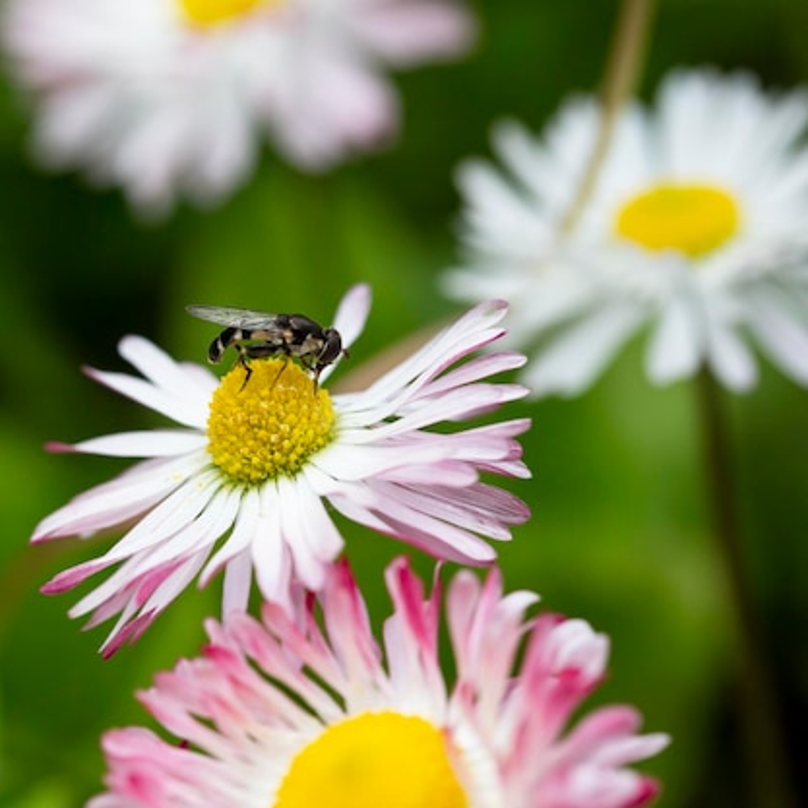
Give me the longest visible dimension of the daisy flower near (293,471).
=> about 24 mm
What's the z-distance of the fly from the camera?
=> about 135 mm
